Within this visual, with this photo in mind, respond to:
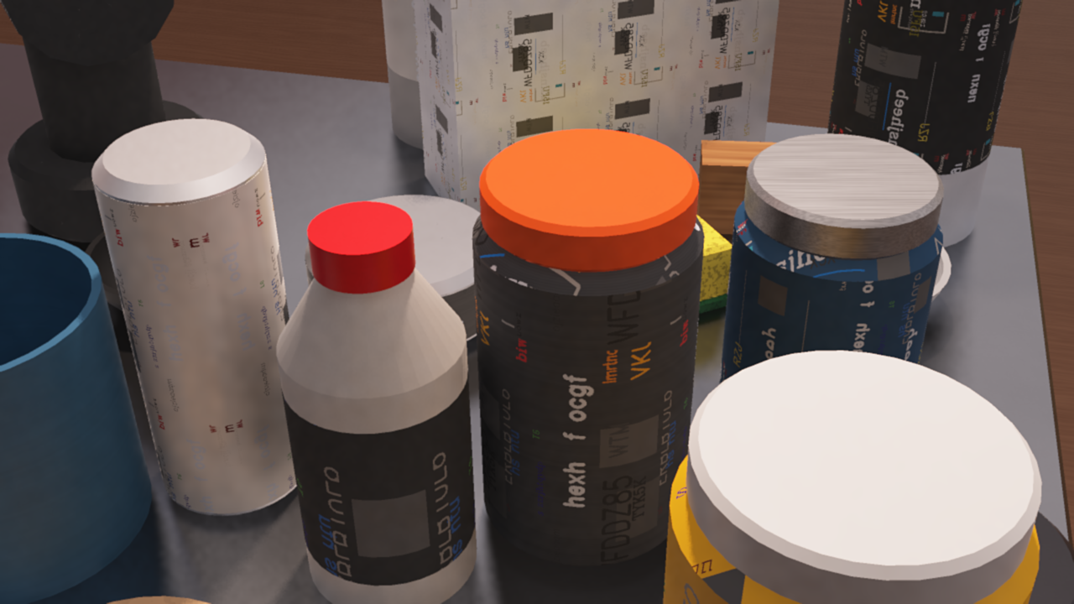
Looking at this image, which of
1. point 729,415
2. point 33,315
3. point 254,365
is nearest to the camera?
point 729,415

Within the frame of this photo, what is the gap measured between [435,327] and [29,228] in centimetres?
33.6

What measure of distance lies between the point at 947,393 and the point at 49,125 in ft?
1.526

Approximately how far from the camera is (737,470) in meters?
0.264

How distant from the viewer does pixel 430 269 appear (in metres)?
0.517

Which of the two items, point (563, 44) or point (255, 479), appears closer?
point (255, 479)

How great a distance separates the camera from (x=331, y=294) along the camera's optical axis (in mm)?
357

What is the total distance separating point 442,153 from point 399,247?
26.9 centimetres

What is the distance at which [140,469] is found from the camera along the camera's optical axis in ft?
1.447

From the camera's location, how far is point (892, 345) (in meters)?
0.416

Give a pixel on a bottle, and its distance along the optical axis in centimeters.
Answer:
(378, 416), 36.1 centimeters

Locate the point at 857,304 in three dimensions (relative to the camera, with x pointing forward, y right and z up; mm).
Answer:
(402, 103, -1)

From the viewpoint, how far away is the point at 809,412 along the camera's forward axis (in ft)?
0.920

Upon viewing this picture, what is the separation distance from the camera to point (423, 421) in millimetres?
368

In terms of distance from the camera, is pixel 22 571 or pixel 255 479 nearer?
pixel 22 571

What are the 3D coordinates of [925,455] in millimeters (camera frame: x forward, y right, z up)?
(268, 83, -33)

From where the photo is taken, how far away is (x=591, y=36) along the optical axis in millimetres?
580

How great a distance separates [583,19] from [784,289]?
0.216 metres
